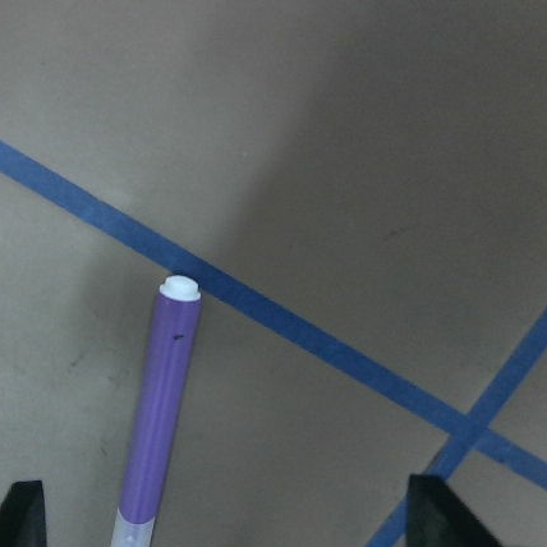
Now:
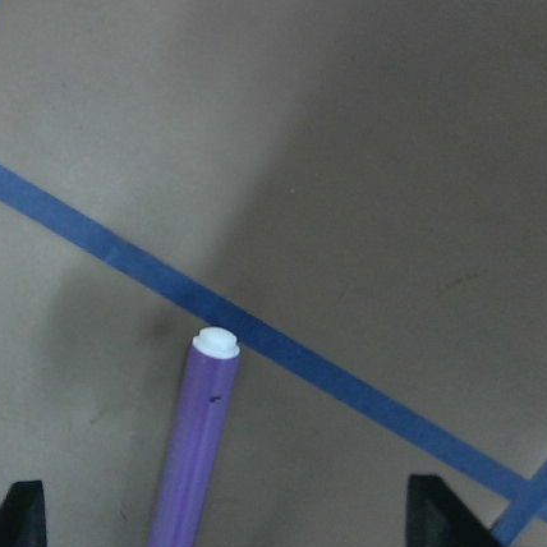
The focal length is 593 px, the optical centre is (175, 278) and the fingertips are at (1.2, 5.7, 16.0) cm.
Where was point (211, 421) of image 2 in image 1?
[176, 357]
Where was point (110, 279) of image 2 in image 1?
[87, 234]
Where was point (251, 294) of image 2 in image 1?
[211, 246]
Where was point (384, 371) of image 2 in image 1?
[331, 315]
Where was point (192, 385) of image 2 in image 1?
[159, 326]
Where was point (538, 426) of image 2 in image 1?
[472, 364]
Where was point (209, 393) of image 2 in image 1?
[173, 332]
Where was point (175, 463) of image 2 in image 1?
[147, 399]
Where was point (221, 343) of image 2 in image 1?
[184, 288]
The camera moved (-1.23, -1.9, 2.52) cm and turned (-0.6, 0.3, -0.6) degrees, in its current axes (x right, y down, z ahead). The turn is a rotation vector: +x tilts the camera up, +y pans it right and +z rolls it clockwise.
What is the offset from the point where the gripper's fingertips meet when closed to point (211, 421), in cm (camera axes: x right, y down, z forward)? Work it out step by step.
In image 1: (176, 357)
Lens distortion: small
With the camera's turn undone = (176, 357) rotated by (0.6, -0.3, 0.6) degrees = (172, 351)
Disparity in y = 351 - 421 = -70 px
Pixels from centre = 351 - 278 = 73 px
Depth = (focal length * move down - pixels from centre * move ahead) / disparity = (593 * (-1.9) - 73 * 2.52) / (-70) = (-1126.7 - 183.96) / (-70) = -1310.66 / (-70) = 18.7 cm
Right of the camera = (x - centre x) * depth / focal length = (211 - 175) * 18.7 / 593 = 1.1 cm
Down from the camera = (y - centre y) * depth / focal length = (421 - 278) * 18.7 / 593 = 4.5 cm
Offset = (right, down, depth) - fingertips = (1.1, 4.5, 18.7) - (1.2, 5.7, 16.0) = (-0.1, -1.2, 2.7) cm
If I closed now, would that point be between the fingertips? no
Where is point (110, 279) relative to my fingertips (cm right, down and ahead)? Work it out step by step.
In image 1: (87, 234)
Lens distortion: small
With the camera's turn undone = (87, 234) rotated by (0.6, -0.3, 0.6) degrees = (84, 227)
Disparity in y = 227 - 279 = -52 px
Pixels from centre = 227 - 278 = -51 px
Depth = (focal length * move down - pixels from centre * move ahead) / disparity = (593 * (-1.9) - (-51) * 2.52) / (-52) = (-1126.7 - (-128.52)) / (-52) = -998.18 / (-52) = 19.2 cm
Right of the camera = (x - centre x) * depth / focal length = (110 - 175) * 19.2 / 593 = -2.1 cm
Down from the camera = (y - centre y) * depth / focal length = (279 - 278) * 19.2 / 593 = 0.0 cm
Offset = (right, down, depth) - fingertips = (-2.1, 0.0, 19.2) - (1.2, 5.7, 16.0) = (-3.3, -5.7, 3.2) cm
If I closed now, would that point be between the fingertips? no
